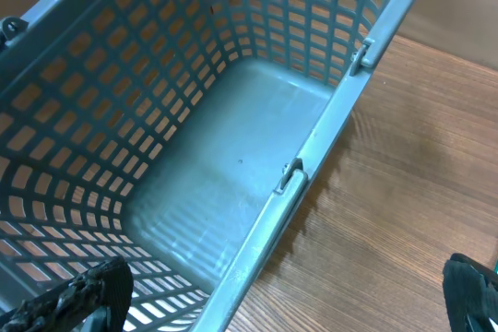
| lateral move to align with the basket near (222, 183) (inches; count right as positive) | -3.9 |
| remaining stroke from the gripper tips to the basket near (222, 183) (inches) | 12.7 |
